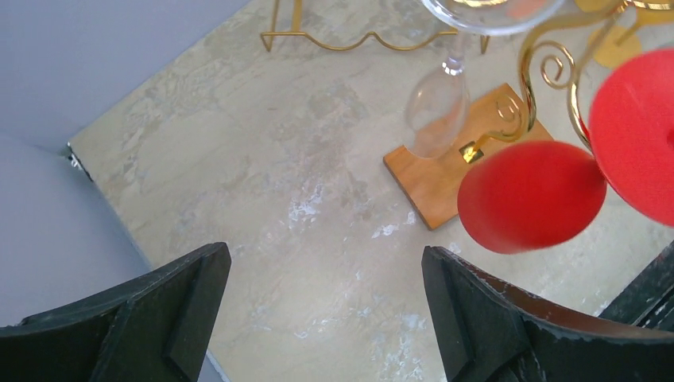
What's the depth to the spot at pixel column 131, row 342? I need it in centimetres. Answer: about 8.1 cm
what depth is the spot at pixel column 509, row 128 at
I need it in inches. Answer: about 18.6 in
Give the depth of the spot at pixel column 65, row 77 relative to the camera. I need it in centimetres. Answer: about 47.1 cm
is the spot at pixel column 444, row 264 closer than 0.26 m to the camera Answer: yes
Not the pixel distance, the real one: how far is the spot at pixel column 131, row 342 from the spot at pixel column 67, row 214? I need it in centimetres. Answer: about 49.2 cm
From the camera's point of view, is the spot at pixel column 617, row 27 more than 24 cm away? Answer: yes
